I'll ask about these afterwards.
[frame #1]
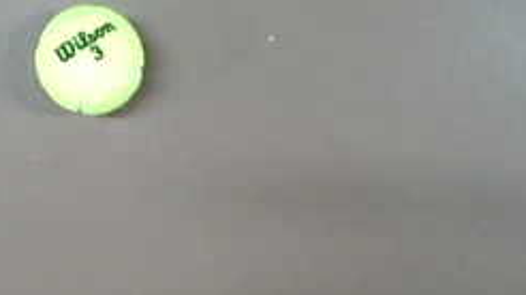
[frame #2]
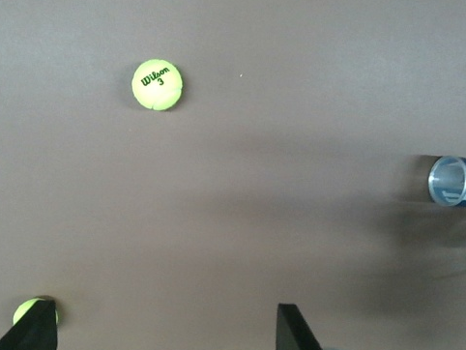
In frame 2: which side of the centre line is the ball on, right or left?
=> left
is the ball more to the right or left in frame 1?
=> left
